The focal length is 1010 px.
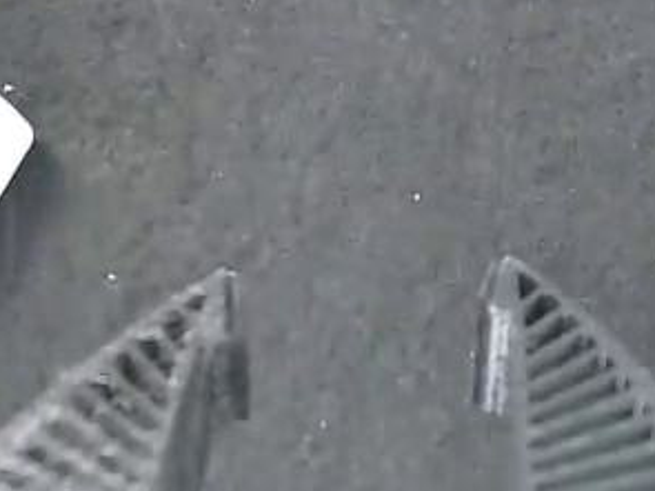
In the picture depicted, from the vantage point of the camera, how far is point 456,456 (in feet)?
0.560

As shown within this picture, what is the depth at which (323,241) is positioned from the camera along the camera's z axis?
183 millimetres

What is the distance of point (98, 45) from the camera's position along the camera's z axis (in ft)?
0.653

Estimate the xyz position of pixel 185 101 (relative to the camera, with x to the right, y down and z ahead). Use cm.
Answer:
(-2.8, -2.8, 19.4)

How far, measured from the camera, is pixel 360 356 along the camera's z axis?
17.7cm

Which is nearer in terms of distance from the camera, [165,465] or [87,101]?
[165,465]

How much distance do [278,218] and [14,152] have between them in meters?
0.050

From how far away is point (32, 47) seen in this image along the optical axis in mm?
201

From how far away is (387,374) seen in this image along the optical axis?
6.92 inches

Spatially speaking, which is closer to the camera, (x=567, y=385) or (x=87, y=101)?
(x=567, y=385)

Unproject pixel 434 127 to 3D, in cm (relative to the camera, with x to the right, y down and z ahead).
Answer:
(2.0, -2.2, 18.6)

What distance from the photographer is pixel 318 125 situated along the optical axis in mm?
189

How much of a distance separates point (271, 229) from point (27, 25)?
68 millimetres

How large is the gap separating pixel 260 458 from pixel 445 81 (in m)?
0.076

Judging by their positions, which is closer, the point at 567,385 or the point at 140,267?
the point at 567,385

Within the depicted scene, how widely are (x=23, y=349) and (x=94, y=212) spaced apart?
28 mm

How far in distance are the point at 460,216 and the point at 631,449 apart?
0.085 metres

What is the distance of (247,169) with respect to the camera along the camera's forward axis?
7.42 inches

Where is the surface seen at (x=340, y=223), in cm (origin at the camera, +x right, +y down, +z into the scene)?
(0.2, -0.4, 18.4)

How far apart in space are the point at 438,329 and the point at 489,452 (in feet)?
0.072

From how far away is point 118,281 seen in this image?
0.186 meters
